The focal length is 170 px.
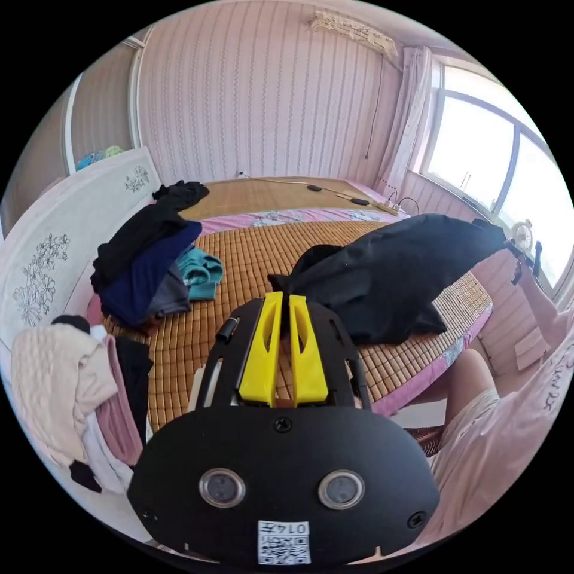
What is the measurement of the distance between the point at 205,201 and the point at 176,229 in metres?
1.065

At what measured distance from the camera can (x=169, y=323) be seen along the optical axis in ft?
1.656

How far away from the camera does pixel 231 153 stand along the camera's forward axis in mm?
1457

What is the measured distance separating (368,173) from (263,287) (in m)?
2.605

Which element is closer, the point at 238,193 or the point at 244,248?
the point at 244,248

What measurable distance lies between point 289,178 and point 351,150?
1.028 meters

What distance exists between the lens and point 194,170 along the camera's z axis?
4.758 feet

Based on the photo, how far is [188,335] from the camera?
19.02 inches

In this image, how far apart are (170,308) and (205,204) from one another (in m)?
1.097

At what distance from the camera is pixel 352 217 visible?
114.1 centimetres

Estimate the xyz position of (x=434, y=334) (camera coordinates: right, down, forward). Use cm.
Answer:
(61.3, 17.6, 53.9)

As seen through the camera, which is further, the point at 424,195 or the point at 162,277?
the point at 424,195

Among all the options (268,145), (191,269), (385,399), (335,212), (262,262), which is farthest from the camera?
(268,145)

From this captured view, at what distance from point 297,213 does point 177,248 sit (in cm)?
87.5

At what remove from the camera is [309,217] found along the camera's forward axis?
106.5 cm

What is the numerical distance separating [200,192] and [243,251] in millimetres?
1086

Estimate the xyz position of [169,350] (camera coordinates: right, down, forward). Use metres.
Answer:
(-0.388, 0.185, 0.446)

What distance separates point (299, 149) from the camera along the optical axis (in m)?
1.616

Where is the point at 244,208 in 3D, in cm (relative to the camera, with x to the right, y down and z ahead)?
(-32.6, -60.4, 110.7)

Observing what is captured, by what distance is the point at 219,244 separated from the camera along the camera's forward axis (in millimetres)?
804

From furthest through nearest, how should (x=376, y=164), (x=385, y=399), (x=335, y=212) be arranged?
(x=376, y=164)
(x=335, y=212)
(x=385, y=399)

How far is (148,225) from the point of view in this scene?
354mm

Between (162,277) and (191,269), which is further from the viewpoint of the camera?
(191,269)
